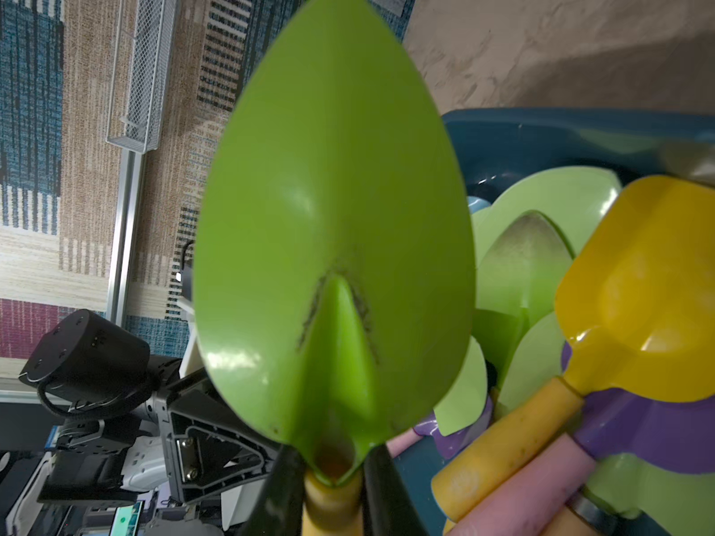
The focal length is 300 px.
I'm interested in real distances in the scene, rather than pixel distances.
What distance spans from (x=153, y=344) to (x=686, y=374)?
0.809m

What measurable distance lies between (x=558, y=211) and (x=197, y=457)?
272 mm

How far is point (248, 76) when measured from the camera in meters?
0.521

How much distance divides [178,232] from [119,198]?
4.49 inches

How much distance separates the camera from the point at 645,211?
0.501 ft

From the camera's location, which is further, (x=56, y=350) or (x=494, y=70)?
(x=494, y=70)

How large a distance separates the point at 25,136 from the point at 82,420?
50.2 centimetres

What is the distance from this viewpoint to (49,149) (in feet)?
1.515

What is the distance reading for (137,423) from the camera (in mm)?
257

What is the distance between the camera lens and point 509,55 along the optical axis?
28.7 cm

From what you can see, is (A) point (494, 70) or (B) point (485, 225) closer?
(B) point (485, 225)

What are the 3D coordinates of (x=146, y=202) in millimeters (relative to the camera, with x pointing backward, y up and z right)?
(-542, 117, -406)

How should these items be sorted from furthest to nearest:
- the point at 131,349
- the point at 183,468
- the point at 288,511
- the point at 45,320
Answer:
the point at 45,320 → the point at 131,349 → the point at 183,468 → the point at 288,511

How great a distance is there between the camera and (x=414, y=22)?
1.569 ft

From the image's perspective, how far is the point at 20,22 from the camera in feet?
1.307

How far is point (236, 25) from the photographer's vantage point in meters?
0.488

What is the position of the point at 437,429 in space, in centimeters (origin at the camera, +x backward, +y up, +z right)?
(-27.2, -13.2, 6.9)

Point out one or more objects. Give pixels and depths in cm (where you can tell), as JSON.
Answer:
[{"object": "storage box", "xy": [558, 129], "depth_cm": 15.2}, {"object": "green shovel", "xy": [336, 231]}]
